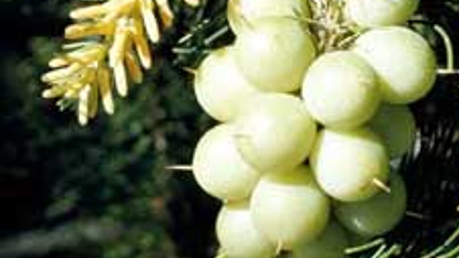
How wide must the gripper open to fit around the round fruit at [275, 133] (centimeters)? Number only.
1.2
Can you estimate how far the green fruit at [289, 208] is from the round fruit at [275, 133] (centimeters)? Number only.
1.4
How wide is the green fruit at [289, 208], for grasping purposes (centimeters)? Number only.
1.2
